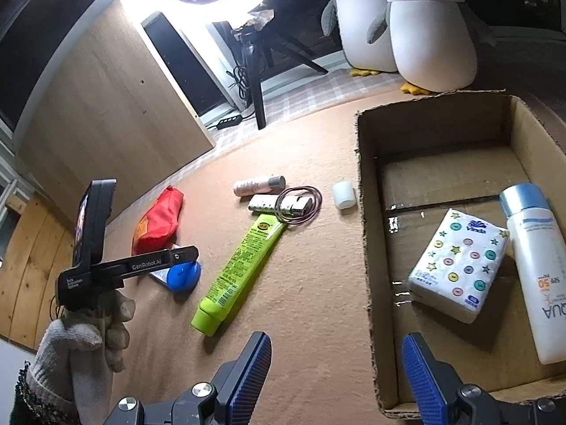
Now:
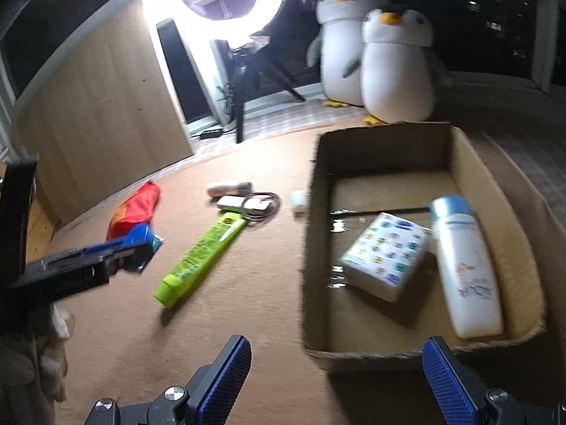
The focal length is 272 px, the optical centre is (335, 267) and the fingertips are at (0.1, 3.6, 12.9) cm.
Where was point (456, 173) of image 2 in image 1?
[520, 150]
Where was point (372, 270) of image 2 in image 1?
[448, 292]
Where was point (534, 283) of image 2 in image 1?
out of view
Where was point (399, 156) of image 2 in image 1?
[453, 132]
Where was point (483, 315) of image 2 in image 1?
out of view
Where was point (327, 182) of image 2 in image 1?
[374, 168]
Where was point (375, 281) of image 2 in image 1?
[451, 304]
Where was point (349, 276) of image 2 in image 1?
[419, 295]
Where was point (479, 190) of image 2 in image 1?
[552, 175]
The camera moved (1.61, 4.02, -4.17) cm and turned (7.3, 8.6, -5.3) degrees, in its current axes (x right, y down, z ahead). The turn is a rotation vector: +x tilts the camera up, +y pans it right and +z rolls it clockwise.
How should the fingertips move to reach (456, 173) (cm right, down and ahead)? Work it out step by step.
Same point in image 1: (520, 150)
Lens distortion: too large to triangulate
Depth by eye ≈ 29.1 cm
Right of the camera ≈ 14.6 cm
Down from the camera ≈ -11.3 cm
Offset = (right, down, depth) − fingertips = (14.6, -11.3, 29.1) − (0.1, 3.6, 12.9) = (14.5, -14.9, 16.2) cm
Between the fingers? no
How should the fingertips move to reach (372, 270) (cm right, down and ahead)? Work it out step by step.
Same point in image 1: (448, 292)
Lens distortion: small
With the camera's turn undone = (448, 292) rotated by (-7.3, -8.6, 5.3) degrees = (400, 334)
Shift in y = 334 − 270 = 64 px
Pixels from centre = 334 − 267 = 67 px
Depth = (focal length × move down − pixels from centre × move ahead) ÷ shift = (272 × 4.02 − 67 × (-4.17)) ÷ 64 = (1093.44 − (-279.39)) ÷ 64 = 1372.83 ÷ 64 = 21.5 cm
Right of the camera = (x − centre x) × depth ÷ focal length = (372 − 335) × 21.5 ÷ 272 = 2.9 cm
Down from the camera = (y − centre y) × depth ÷ focal length = (270 − 267) × 21.5 ÷ 272 = 0.2 cm
Offset = (right, down, depth) − fingertips = (2.9, 0.2, 21.5) − (0.1, 3.6, 12.9) = (2.8, -3.4, 8.6) cm
Between the fingers? no
